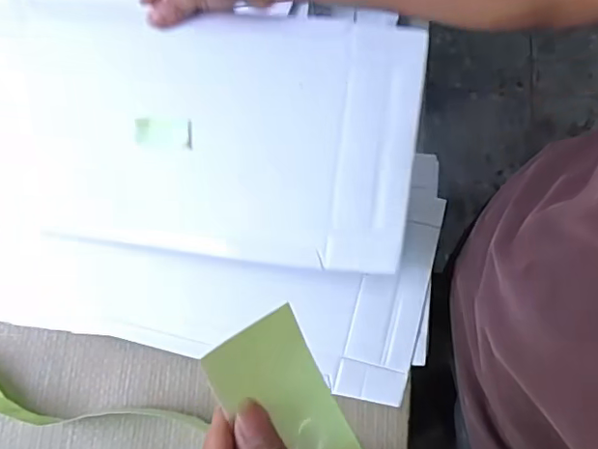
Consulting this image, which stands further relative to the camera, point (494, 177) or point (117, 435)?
point (494, 177)

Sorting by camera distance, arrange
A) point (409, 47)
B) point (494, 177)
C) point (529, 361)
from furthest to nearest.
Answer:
point (494, 177)
point (409, 47)
point (529, 361)

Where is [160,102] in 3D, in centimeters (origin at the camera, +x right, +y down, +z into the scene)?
(-11.8, -10.5, 48.6)

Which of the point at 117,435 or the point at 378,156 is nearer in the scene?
the point at 378,156

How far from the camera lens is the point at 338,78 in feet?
1.51

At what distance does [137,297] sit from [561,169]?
37.5cm

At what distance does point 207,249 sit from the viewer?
18.93 inches

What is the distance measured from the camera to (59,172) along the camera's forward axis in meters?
0.51

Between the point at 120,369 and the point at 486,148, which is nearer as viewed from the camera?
the point at 120,369

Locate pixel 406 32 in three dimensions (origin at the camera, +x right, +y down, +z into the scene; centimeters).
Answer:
(8.8, -15.7, 44.2)

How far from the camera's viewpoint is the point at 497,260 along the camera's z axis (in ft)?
1.25

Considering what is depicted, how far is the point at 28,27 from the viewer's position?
511mm

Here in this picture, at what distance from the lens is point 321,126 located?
0.47 metres

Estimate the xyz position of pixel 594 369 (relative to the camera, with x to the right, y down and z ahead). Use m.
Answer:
(0.145, 0.071, 0.259)

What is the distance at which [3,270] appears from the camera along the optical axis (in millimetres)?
536

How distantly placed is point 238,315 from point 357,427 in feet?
0.73

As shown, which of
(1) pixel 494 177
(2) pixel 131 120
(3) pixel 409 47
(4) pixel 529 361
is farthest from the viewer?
(1) pixel 494 177

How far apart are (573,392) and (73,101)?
454 mm

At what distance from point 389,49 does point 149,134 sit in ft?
0.71

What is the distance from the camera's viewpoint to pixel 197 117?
0.48 metres

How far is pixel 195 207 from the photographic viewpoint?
479 millimetres

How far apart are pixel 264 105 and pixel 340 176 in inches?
3.49

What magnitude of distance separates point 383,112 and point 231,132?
13.1cm
